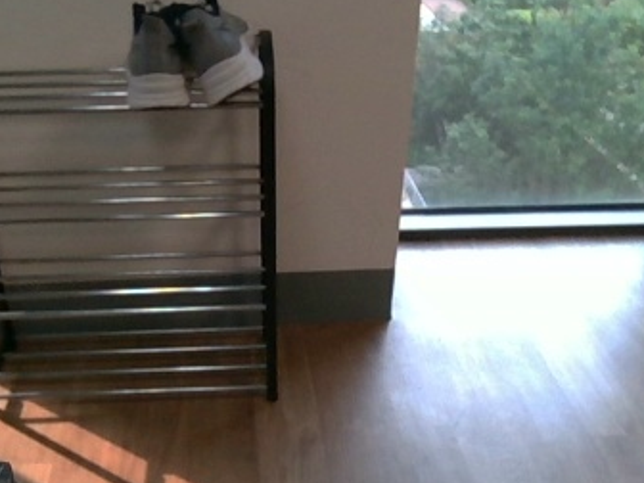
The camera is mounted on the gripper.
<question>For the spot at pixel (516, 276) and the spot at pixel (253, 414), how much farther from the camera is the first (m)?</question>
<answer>Along the optical axis, the spot at pixel (516, 276) is offset behind the spot at pixel (253, 414) by 0.428 metres.</answer>
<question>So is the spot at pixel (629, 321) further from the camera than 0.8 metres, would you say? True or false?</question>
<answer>True.</answer>
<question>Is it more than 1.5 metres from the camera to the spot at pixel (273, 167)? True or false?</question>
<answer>False.</answer>
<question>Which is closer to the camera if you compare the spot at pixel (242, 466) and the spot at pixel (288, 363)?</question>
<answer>Of the two, the spot at pixel (242, 466) and the spot at pixel (288, 363), the one nearest the camera is the spot at pixel (242, 466).</answer>
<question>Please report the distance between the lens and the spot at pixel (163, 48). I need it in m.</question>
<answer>From where the picture was taken, the spot at pixel (163, 48) is about 0.916 metres away.</answer>
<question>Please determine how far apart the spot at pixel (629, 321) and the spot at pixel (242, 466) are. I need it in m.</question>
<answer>The spot at pixel (629, 321) and the spot at pixel (242, 466) sit about 0.799 metres from each other.</answer>
